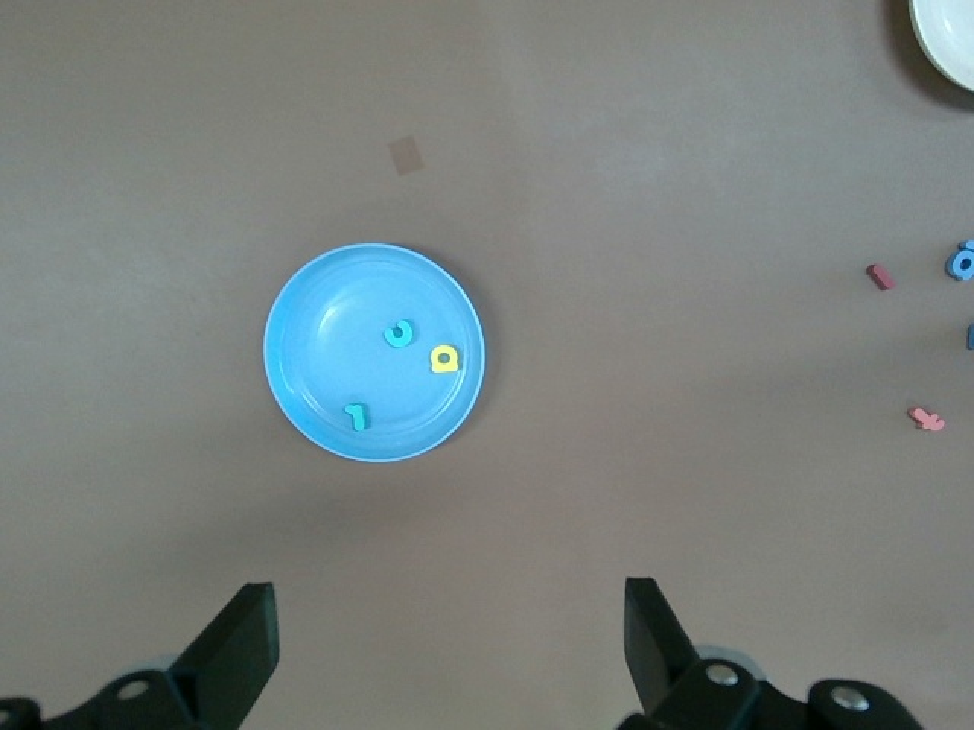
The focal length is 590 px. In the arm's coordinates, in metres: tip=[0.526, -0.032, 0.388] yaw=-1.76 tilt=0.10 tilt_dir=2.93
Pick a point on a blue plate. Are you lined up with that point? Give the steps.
Blue plate: pixel (376, 388)
Going straight down, the gripper lands at: (481, 362)
Error right in the image: about -0.099 m
Error up in the image: about -0.025 m
Image right, in the arm's axes = (cos(yaw), sin(yaw)) = (cos(-1.76), sin(-1.76)) = (-0.188, -0.982)
Image up, in the arm's axes = (-sin(yaw), cos(yaw)) = (0.982, -0.188)
Move = error right * image right + error up * image up = -0.099 * (-0.188, -0.982) + (-0.025) * (0.982, -0.188) = (-0.006, 0.102) m
New position = tip + move = (0.526, -0.032) + (-0.006, 0.102) = (0.520, 0.070) m
Length of the move = sqrt((-0.006)^2 + 0.102^2) = 0.102 m
Lined up (within 0.02 m)? 0.102 >= 0.02, so no
